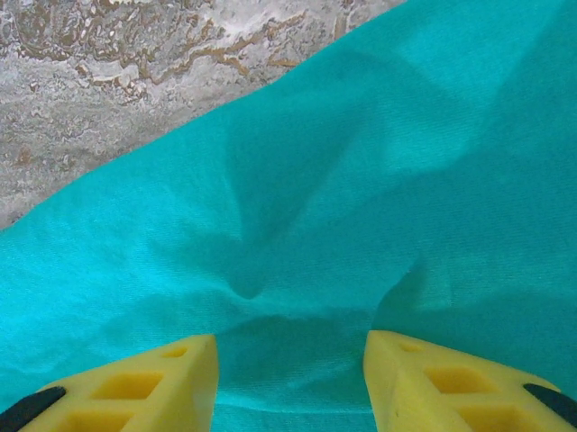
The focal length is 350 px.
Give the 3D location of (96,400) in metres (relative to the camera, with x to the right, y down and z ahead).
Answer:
(-0.034, 0.032, 0.061)

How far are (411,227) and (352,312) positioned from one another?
0.03 m

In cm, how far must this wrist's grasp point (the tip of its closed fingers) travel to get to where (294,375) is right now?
1.2

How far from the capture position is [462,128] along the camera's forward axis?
0.09m

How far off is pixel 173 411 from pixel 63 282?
0.291 ft

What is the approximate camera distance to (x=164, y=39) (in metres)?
0.12

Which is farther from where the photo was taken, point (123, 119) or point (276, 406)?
point (123, 119)

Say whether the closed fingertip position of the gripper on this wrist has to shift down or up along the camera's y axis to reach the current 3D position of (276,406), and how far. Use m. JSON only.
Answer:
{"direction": "down", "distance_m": 0.020}

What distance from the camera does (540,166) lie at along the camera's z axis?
81 millimetres

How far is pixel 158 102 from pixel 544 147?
0.11 m

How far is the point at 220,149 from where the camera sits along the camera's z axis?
0.333ft

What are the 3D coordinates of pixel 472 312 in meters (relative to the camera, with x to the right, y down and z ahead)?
(0.045, 0.024, 0.086)

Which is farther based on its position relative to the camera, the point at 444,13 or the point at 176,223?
the point at 176,223

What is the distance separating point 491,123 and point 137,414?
95 mm

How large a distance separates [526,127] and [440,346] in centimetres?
5.5

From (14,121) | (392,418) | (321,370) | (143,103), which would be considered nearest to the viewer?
(392,418)

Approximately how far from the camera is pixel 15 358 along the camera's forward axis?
140 mm

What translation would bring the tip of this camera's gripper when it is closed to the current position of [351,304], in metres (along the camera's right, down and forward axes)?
(0.016, -0.012, 0.002)

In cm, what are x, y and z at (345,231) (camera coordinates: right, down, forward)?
(1.5, 0.4, 9.4)

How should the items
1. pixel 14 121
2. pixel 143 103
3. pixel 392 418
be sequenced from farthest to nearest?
pixel 14 121, pixel 143 103, pixel 392 418

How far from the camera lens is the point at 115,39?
0.403 feet

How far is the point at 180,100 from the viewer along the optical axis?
0.11 metres

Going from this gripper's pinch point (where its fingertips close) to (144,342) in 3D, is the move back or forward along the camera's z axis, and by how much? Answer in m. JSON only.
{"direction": "forward", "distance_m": 0.027}

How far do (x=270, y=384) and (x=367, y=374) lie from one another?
0.092 ft

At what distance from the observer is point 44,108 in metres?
0.14

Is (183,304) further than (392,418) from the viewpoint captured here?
Yes

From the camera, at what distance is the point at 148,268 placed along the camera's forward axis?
0.372 feet
